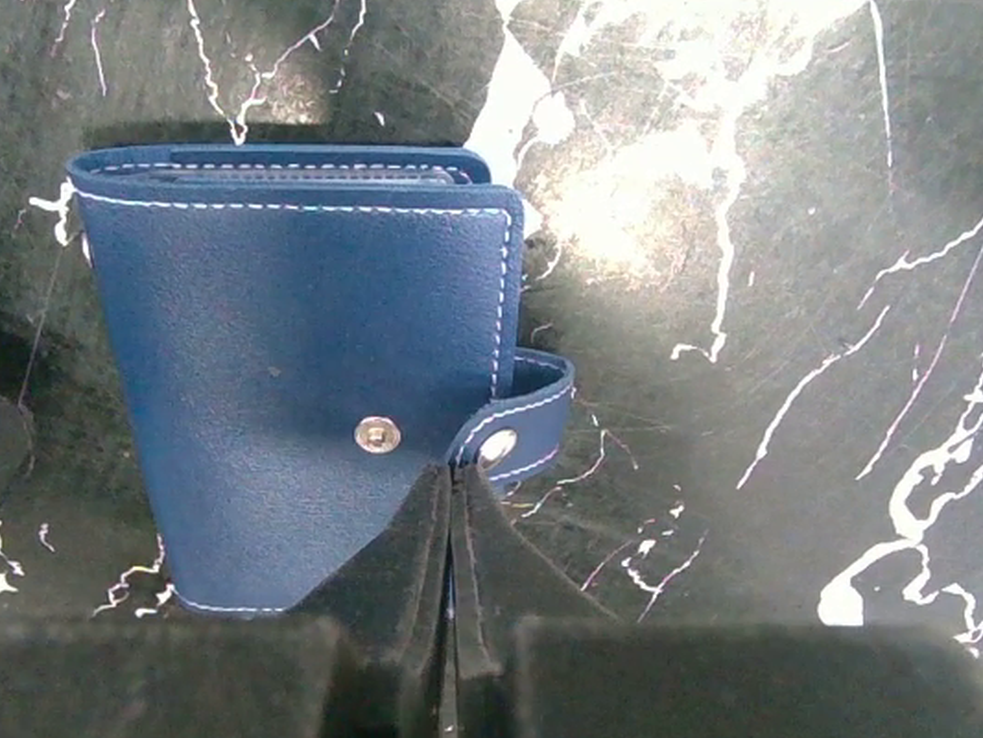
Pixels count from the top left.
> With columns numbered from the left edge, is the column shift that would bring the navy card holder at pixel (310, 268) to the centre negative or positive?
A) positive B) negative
A
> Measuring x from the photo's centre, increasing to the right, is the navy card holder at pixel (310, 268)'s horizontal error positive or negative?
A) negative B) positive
A
